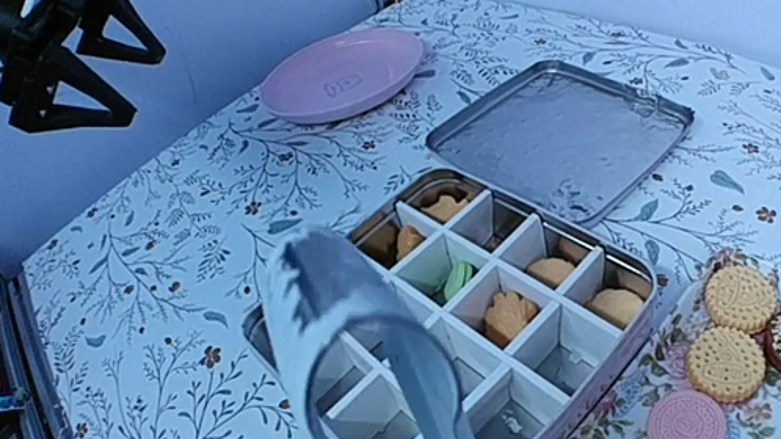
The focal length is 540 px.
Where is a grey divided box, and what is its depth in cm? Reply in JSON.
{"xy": [530, 389], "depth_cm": 25.2}
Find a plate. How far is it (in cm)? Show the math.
Pixel: (348, 72)
Edges: (264, 102), (422, 49)
Size in the image = sqrt((422 - 264)^2 + (102 - 49)^2) = 167 px
Physical size: about 19.3 cm
Depth = focal length * physical size / size in the image = 540 * 19.3 / 167 = 62.4 cm
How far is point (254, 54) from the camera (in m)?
0.734
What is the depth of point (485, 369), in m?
0.278
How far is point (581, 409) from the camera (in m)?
0.250
